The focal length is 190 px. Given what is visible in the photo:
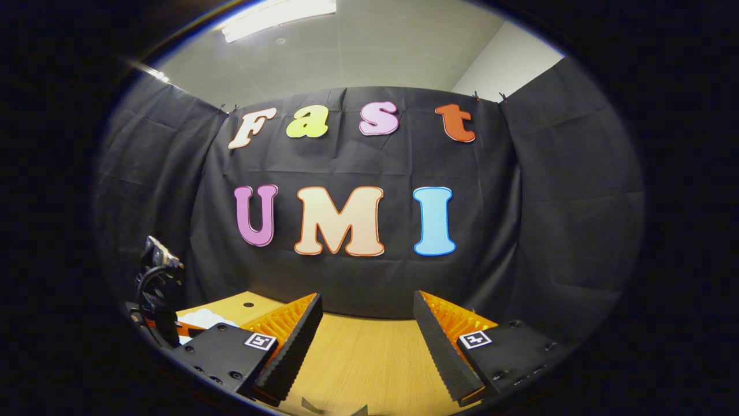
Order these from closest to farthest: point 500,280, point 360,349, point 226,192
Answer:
1. point 360,349
2. point 500,280
3. point 226,192

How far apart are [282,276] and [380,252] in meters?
0.46

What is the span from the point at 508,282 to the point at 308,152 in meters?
1.20

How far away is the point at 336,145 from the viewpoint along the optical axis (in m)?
0.80

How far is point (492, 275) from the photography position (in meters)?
0.67

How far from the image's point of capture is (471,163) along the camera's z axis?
0.73 meters

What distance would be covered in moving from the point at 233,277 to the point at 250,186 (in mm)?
545

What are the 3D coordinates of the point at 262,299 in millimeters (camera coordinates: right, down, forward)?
(-525, 483, 703)

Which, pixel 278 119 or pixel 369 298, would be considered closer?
pixel 369 298

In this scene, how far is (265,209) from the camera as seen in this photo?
72.6 centimetres

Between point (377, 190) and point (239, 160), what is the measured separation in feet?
2.55

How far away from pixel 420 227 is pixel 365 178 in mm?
321

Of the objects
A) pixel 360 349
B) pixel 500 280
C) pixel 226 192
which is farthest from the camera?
pixel 226 192

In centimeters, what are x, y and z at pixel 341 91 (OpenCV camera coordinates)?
(-16.7, -81.6, 85.8)

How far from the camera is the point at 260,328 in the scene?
7.8cm

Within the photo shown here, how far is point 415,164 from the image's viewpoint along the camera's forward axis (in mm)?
761

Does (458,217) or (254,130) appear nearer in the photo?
(458,217)

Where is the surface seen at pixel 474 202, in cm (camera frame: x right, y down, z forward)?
(45.5, -5.1, 70.7)

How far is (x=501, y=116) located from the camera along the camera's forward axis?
28.49 inches

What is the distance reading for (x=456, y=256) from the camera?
0.69 meters

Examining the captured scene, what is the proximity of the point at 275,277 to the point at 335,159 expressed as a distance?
2.213ft

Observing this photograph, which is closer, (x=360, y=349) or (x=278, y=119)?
(x=360, y=349)

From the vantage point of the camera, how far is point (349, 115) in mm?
824
